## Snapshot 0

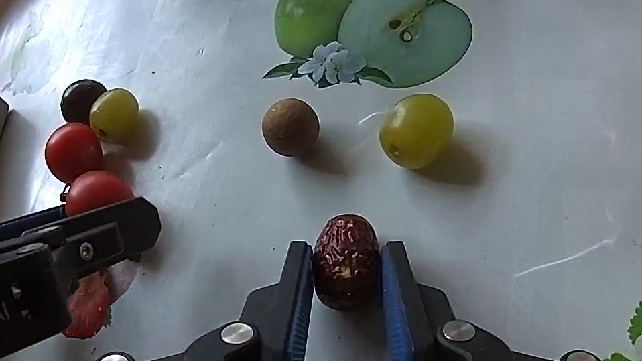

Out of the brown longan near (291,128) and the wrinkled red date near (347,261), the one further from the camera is the brown longan.
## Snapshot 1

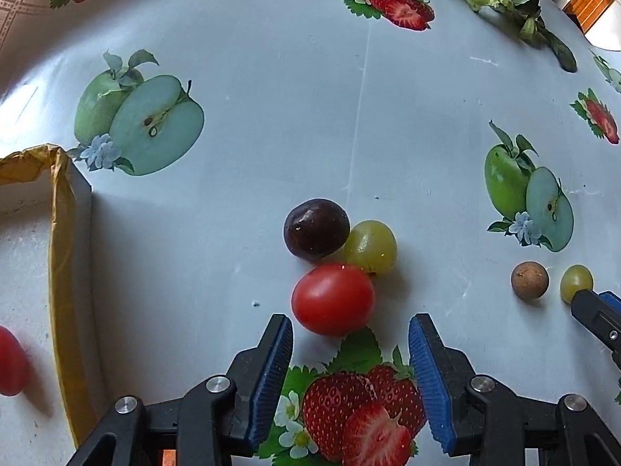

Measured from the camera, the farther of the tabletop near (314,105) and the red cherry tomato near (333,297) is the tabletop.
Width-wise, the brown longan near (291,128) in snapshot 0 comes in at 0.8 inches.
